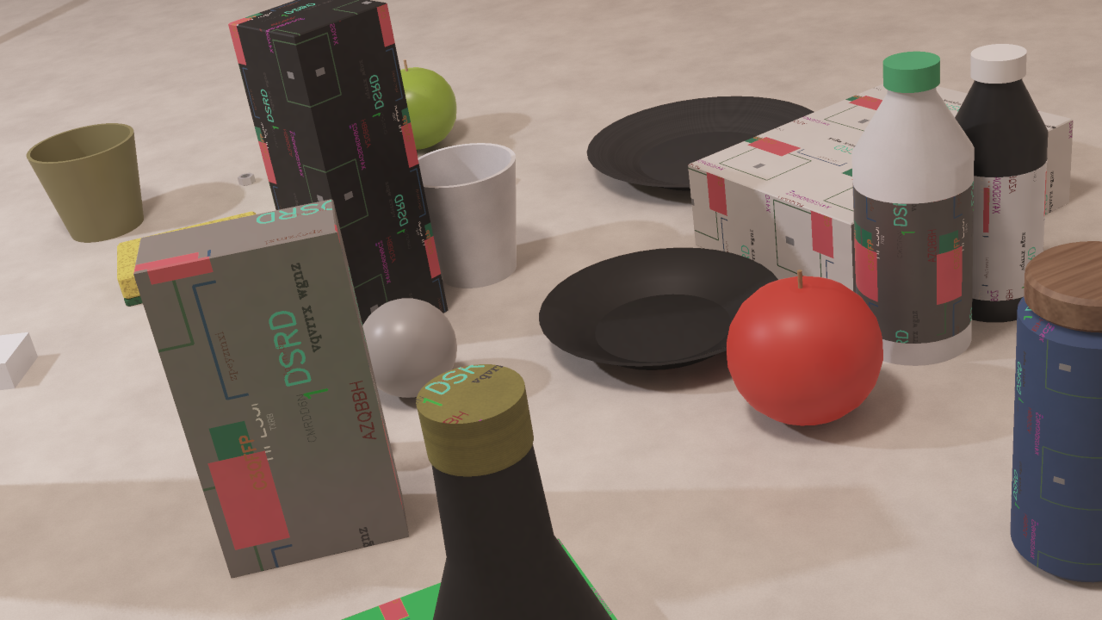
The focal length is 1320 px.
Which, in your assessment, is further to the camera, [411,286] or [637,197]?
[637,197]

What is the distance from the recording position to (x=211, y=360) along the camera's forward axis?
0.622 metres

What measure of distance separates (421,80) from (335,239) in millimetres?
576

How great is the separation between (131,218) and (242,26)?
36.2 centimetres

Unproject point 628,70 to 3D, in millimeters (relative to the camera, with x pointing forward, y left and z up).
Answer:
(1312, -77, 238)

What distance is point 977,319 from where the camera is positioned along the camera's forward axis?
0.800m

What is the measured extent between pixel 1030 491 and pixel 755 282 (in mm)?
295

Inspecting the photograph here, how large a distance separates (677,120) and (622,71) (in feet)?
0.629

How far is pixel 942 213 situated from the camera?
2.368 feet

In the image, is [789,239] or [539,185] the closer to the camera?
[789,239]

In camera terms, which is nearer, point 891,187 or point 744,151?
point 891,187

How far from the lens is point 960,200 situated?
0.724m

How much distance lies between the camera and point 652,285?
883 millimetres

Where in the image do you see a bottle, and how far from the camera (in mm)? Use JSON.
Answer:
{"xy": [915, 217], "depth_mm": 722}

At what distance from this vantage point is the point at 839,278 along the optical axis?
2.712ft

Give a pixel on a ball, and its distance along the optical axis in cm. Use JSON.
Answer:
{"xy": [409, 345], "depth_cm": 77.7}

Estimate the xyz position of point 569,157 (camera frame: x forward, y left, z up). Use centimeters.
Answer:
(112.9, -1.6, 13.1)

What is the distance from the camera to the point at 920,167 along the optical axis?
71.0 centimetres

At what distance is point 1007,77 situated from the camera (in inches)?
29.01
